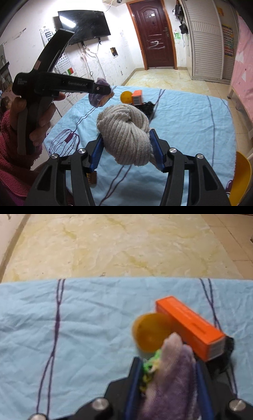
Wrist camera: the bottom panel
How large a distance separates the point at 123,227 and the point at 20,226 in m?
1.040

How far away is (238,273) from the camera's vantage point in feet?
4.478

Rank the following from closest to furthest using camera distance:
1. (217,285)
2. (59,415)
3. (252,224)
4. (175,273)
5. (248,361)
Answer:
(59,415)
(248,361)
(217,285)
(175,273)
(252,224)

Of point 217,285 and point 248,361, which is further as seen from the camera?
point 217,285

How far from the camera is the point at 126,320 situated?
25.4 centimetres

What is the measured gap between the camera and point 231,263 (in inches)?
56.19

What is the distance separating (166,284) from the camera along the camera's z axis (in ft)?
0.929

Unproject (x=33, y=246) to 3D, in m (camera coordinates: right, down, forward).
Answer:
(-0.827, -0.584, 1.600)

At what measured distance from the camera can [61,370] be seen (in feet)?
0.724

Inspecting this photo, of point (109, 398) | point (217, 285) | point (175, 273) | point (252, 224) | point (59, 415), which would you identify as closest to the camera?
point (109, 398)

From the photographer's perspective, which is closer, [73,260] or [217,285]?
[217,285]

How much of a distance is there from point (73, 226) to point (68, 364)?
179.7 cm

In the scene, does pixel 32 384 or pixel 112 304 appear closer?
pixel 32 384

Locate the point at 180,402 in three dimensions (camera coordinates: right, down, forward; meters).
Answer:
(0.027, 0.045, 0.099)

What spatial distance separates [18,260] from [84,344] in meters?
1.605

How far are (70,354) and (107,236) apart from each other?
1.558m

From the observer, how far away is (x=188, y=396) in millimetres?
101

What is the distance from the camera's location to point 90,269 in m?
1.408

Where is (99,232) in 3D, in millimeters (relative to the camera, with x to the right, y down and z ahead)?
(-247, -699, 1657)

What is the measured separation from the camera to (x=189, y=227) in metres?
1.694

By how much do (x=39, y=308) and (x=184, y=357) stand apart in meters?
0.222

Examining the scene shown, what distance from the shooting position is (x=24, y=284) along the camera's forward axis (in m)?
0.295

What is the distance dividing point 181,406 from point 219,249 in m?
1.694
